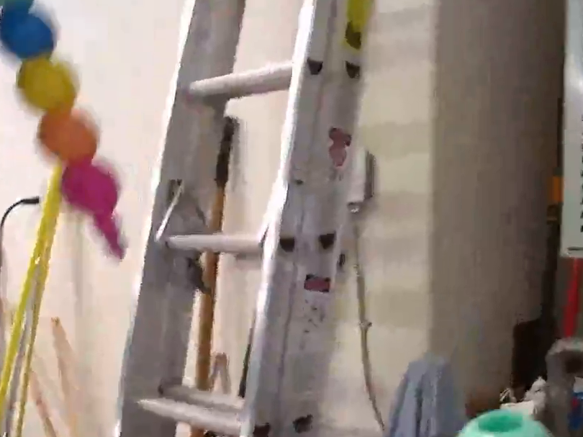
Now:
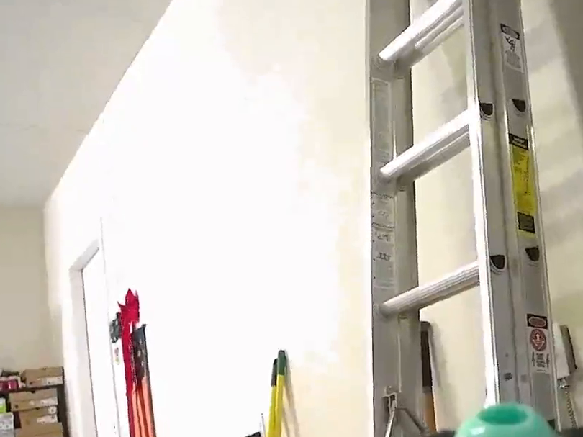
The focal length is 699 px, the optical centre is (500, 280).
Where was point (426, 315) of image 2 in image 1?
[232, 109]
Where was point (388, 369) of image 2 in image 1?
[179, 153]
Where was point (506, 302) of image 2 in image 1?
[312, 110]
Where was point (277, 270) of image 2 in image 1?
[87, 27]
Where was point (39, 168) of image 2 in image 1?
out of view
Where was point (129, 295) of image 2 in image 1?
out of view
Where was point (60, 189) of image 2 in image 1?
out of view
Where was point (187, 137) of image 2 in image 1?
out of view
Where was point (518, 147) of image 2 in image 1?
out of view
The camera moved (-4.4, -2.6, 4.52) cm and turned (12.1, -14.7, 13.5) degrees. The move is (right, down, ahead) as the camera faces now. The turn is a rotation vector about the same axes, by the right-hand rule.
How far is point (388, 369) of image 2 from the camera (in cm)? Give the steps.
In image 1: (179, 153)
Lens distortion: too large to triangulate
Depth by eye ~ 143.4 cm
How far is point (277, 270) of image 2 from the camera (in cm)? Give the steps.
In image 1: (87, 27)
Lens distortion: too large to triangulate
Depth by eye ~ 229.8 cm
